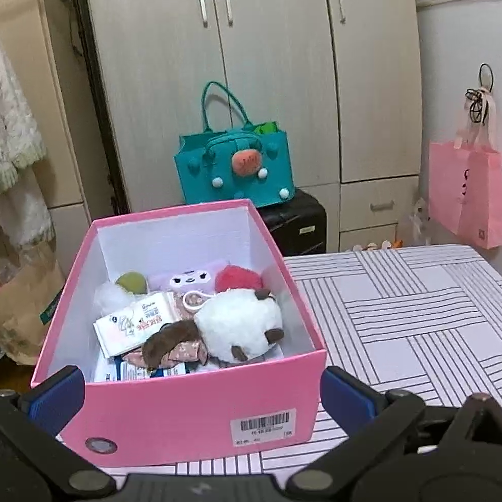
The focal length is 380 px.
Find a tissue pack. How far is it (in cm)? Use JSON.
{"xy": [133, 324], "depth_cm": 37.8}
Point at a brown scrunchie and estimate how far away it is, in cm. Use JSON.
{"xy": [172, 344], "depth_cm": 35.8}
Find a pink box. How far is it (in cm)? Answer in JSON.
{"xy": [190, 416], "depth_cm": 25.3}
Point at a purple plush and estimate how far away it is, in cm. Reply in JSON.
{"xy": [187, 278], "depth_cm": 46.2}
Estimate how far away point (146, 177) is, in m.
1.125
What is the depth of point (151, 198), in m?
1.160
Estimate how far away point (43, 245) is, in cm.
117.8
